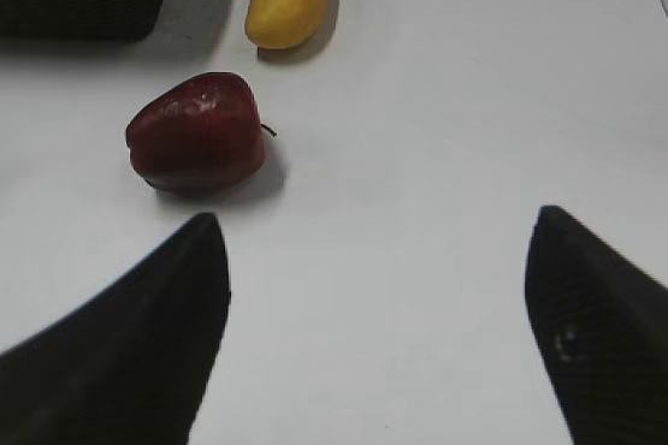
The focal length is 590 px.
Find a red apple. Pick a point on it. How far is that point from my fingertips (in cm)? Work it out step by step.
Where the fingertips would meet: at (382, 260), depth ≈ 12.1 cm
Red apple: at (196, 141), depth ≈ 34.1 cm
Ahead = object depth - fingertip depth = 34.1 - 12.1 = 22.0 cm
Right of the fingertips ≈ -10.9 cm
Down from the fingertips ≈ -2.3 cm
Straight-line distance = sqrt(ahead^2 + right^2 + down^2) = sqrt(22.0^2 + (-10.9)^2 + (-2.3)^2) = 24.7 cm
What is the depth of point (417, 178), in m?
0.40
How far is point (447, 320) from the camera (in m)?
0.34
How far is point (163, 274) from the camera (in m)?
0.09
